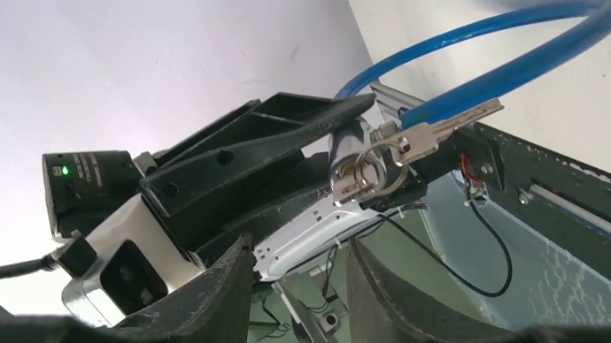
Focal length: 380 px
The gripper must shift which way to line up with the small key at x=419, y=140, left or right?
Right.
What distance along the pointing axis separates the jaws from the small key at x=419, y=140?
2.1 centimeters.
